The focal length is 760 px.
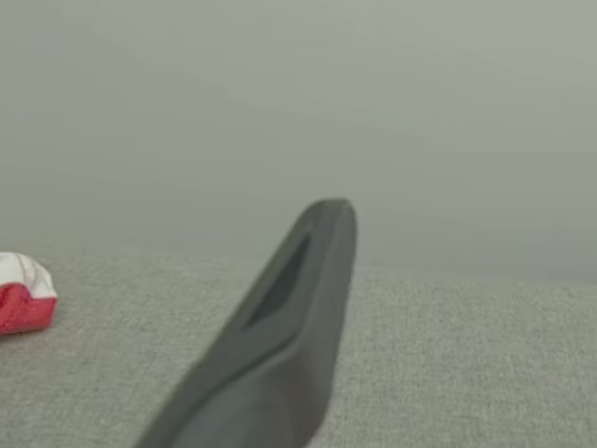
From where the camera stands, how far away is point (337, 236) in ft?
0.33

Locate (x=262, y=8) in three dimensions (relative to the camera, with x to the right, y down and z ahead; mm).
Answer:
(-27, -173, 633)

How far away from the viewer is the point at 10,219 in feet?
2.52

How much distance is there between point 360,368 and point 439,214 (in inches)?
15.19

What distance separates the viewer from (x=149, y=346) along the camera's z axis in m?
0.34

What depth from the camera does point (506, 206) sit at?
26.63 inches

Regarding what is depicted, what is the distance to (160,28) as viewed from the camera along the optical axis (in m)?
0.66

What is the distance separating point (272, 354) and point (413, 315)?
0.950 ft

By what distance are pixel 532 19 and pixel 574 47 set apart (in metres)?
0.04

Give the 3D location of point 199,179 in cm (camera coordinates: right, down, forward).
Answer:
(-8.2, -4.0, 71.7)

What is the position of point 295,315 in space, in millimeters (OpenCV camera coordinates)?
(0, 10, 89)

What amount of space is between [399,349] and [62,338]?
13.6 centimetres

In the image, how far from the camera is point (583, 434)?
28.2 cm

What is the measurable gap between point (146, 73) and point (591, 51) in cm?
36.9

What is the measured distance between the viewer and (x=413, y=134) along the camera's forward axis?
2.163 feet

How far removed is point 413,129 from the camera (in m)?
0.66

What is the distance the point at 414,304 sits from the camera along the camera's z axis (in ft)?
1.23

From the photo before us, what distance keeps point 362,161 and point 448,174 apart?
0.08 m
